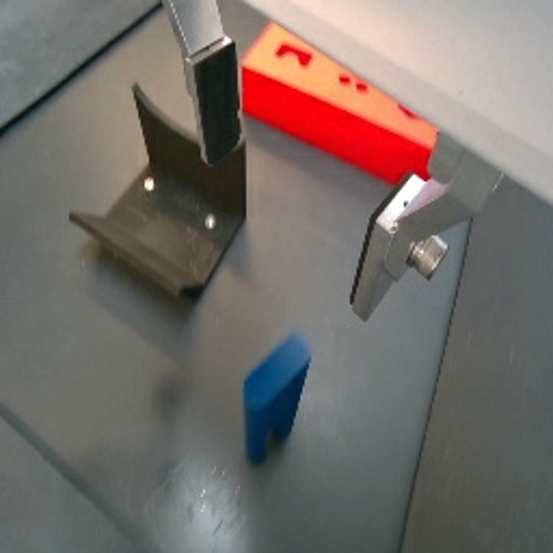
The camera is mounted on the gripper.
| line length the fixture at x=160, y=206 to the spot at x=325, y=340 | 19.0 cm |
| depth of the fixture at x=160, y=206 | 34.0 cm |
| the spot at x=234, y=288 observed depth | 31.3 cm |
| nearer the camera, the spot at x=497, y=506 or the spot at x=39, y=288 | the spot at x=497, y=506 |
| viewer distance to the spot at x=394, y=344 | 29.6 cm |
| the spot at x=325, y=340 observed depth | 29.4 cm |
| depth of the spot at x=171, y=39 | 48.4 cm |
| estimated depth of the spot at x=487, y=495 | 20.7 cm |
